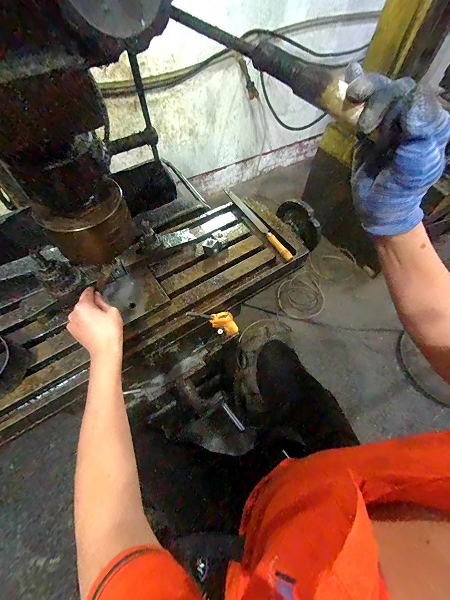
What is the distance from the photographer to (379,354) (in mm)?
1425

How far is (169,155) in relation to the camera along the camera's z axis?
1.671m

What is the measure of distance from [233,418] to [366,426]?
37.14 inches

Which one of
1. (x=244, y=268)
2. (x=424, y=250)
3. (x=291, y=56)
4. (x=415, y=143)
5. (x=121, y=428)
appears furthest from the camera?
(x=291, y=56)

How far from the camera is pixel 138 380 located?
1.926 feet

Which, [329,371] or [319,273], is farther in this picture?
[319,273]

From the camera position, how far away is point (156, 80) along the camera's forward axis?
1.310 metres

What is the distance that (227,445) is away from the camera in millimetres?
600

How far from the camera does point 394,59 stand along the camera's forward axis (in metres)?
1.232

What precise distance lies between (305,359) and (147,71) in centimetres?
164.6

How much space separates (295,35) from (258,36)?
0.363 m

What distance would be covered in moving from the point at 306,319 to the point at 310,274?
0.977ft

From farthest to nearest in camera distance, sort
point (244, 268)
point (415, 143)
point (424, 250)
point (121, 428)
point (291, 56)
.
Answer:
point (291, 56) → point (244, 268) → point (121, 428) → point (424, 250) → point (415, 143)

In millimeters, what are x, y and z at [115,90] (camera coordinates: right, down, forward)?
(-532, -1011, 1258)

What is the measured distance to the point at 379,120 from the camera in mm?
211

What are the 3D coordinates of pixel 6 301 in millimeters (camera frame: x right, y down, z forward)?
(-440, 3, 523)

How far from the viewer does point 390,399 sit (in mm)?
1309

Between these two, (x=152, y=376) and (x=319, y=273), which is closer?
(x=152, y=376)

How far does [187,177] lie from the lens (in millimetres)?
1885

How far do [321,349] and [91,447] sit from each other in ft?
4.451

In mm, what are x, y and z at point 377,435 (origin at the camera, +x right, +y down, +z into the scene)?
(712, 630, 1210)

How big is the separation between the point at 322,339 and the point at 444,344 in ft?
3.984
